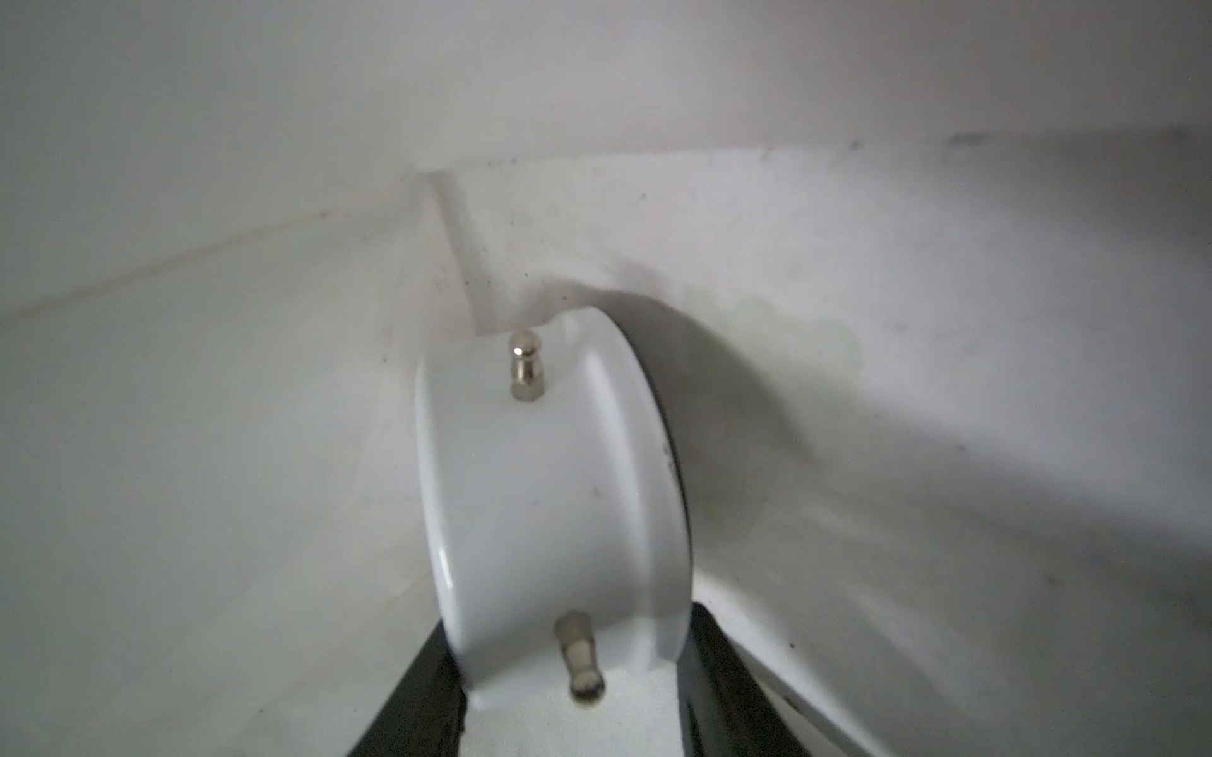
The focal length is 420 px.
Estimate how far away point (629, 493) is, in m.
0.08
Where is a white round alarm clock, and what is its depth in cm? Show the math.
Pixel: (551, 499)
Edges: (426, 532), (679, 481)
Size in pixels = sqrt((679 - 426)^2 + (532 - 481)^2) = 258 px
Physical size ≈ 4.6 cm
Distance from the camera = focal length * physical size / size in pixels = 420 * 4.6 / 258 = 7.5 cm
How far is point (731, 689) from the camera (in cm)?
6.7
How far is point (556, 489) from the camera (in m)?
0.08
